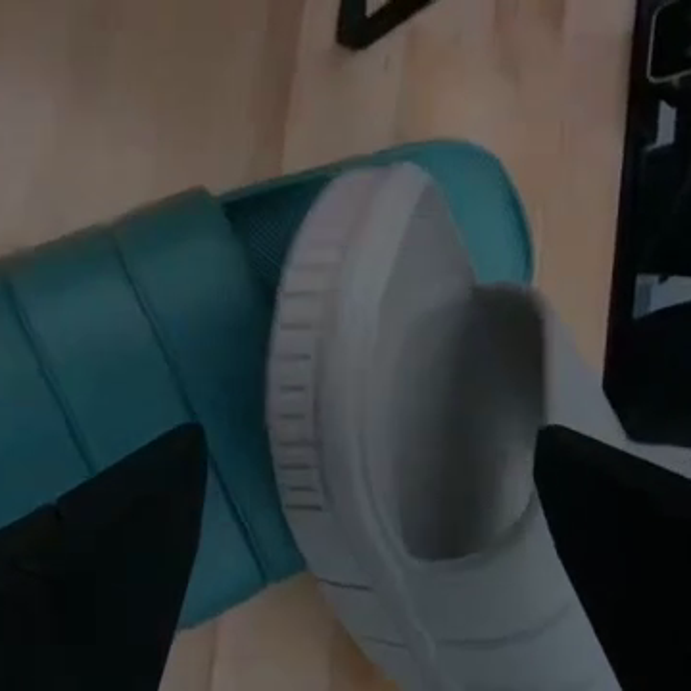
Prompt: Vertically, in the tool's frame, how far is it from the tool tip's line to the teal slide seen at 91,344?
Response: Up by 10 millimetres.

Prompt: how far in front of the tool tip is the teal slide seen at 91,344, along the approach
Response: 31 millimetres.

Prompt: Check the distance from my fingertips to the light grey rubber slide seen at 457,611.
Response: 39 millimetres.

